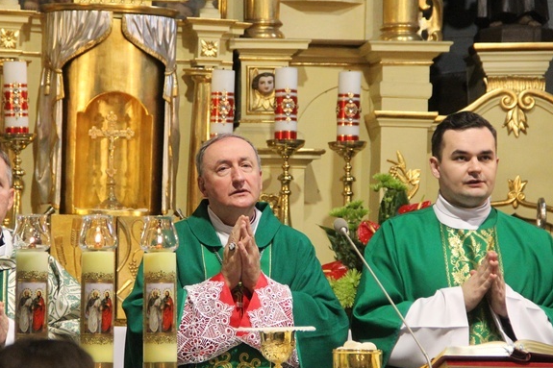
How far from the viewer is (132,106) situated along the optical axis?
45.7 feet

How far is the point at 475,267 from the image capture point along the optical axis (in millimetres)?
9213

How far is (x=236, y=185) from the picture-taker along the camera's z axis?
8.51 metres

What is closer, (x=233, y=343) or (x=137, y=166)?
(x=233, y=343)

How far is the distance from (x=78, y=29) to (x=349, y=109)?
159cm

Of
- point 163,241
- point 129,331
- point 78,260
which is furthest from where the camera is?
point 78,260

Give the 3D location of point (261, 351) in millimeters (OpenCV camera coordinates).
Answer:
(-48, 525, 7664)

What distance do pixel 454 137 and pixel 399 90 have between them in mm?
5864

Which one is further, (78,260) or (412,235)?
(78,260)

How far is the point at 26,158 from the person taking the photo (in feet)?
47.6

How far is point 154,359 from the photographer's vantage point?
6.72m

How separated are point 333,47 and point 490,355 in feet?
28.2

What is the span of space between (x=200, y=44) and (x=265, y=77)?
0.45 meters

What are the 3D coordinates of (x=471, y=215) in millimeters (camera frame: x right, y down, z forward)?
(742, 121, 9300)

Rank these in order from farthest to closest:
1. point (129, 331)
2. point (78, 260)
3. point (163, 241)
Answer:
point (78, 260) > point (129, 331) > point (163, 241)

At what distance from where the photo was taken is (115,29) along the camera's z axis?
13.8m

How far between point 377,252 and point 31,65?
579 cm

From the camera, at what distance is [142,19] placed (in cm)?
1376

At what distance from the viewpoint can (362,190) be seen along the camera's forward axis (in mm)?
15078

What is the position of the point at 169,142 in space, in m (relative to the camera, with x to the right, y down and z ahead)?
(-0.61, -0.24, 13.90)

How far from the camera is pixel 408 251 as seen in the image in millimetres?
9094

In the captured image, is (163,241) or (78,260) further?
(78,260)

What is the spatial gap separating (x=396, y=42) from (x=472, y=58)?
1.06m
